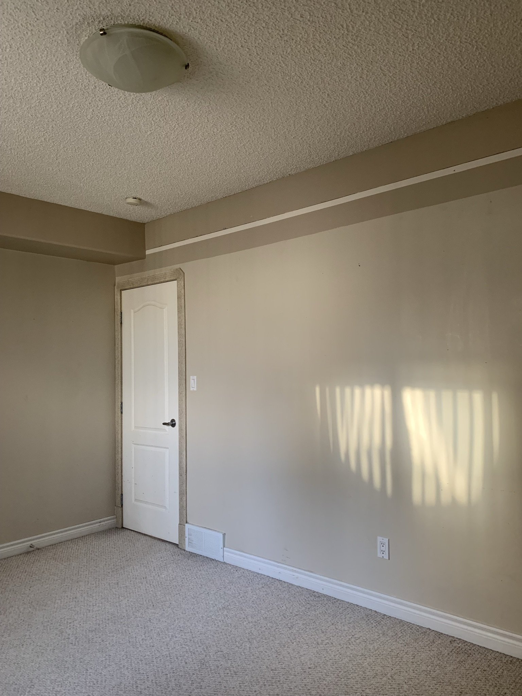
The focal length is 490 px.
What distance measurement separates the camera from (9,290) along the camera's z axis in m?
3.89

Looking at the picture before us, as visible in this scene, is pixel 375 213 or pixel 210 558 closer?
pixel 375 213

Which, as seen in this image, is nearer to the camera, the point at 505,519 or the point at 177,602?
the point at 505,519

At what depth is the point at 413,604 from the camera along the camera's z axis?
271 centimetres

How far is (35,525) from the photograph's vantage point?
3.97 m

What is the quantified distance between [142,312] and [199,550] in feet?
6.67

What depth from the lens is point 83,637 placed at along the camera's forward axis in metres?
2.65

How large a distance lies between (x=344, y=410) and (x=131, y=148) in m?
1.98

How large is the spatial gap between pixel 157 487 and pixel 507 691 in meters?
2.84

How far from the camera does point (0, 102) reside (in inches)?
90.0

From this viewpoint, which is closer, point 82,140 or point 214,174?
point 82,140

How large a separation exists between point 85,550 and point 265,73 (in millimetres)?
3595

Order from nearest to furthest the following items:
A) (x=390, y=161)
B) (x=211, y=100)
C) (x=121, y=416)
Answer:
(x=211, y=100) < (x=390, y=161) < (x=121, y=416)

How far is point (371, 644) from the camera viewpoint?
8.27 ft

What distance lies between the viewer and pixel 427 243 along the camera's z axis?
2.71 metres

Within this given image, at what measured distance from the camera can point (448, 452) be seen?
8.59ft

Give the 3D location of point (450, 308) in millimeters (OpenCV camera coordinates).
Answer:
(1004, -209, 2617)

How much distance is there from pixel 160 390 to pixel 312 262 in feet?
5.87

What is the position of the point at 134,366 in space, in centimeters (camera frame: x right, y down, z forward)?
(-113, 17, 443)

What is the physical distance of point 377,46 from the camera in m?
1.95

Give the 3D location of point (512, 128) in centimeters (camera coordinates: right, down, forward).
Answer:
(124, -108, 243)

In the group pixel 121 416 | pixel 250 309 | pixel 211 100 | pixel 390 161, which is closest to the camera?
pixel 211 100

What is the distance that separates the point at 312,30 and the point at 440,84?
73 cm
